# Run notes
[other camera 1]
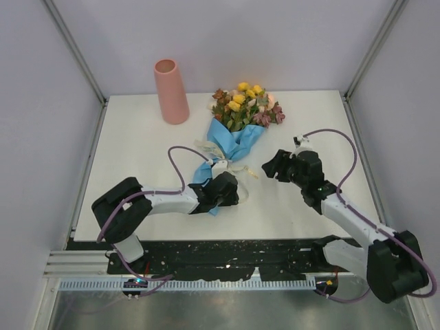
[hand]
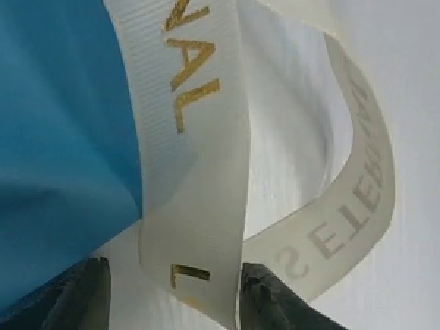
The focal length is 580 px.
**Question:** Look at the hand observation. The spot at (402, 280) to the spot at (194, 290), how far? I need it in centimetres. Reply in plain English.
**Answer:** Between the spot at (402, 280) and the spot at (194, 290), the distance is 8.0 cm.

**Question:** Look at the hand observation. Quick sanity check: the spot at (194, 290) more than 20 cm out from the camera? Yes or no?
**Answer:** no

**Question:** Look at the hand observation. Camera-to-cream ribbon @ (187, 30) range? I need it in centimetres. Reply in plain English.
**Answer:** The depth of the cream ribbon @ (187, 30) is 11.3 cm.

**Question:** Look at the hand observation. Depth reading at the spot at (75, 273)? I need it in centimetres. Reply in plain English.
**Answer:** Along the camera's viewing axis, the spot at (75, 273) is 13.2 cm out.

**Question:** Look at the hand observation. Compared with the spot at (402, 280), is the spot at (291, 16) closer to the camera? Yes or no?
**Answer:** yes

